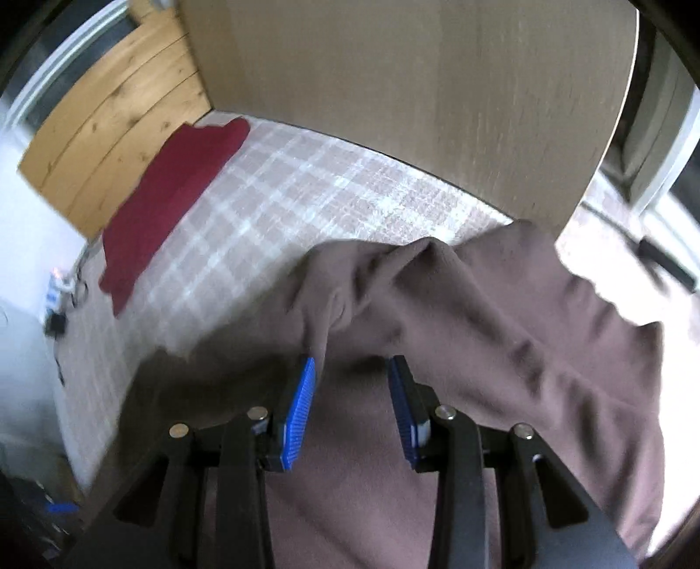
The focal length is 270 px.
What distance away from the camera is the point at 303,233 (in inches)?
7.64

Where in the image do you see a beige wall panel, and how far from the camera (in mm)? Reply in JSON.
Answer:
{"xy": [416, 88], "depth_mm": 139}

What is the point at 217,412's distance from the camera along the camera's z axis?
0.469 feet

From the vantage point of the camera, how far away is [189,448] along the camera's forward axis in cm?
5.7

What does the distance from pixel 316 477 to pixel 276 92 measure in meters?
0.351

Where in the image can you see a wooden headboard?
(110, 114)

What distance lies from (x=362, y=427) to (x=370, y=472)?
0.027 metres

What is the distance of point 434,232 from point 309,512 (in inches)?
7.43

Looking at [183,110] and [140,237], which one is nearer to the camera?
[140,237]

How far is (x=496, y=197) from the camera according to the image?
15.9 cm

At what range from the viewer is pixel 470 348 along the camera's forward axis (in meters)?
0.130

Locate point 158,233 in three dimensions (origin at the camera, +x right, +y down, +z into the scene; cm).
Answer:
(-21.0, -6.5, 23.7)

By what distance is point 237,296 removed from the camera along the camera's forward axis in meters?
0.188

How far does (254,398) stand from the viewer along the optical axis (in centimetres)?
14.0

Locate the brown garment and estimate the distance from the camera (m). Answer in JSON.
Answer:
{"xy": [481, 307], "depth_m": 0.133}

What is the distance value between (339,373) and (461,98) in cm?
18.3

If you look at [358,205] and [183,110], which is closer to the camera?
[358,205]

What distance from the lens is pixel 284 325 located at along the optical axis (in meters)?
0.153

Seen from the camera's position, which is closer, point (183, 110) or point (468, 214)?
point (468, 214)

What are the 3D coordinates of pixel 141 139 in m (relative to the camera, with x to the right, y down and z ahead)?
(-0.377, -0.278, 0.317)
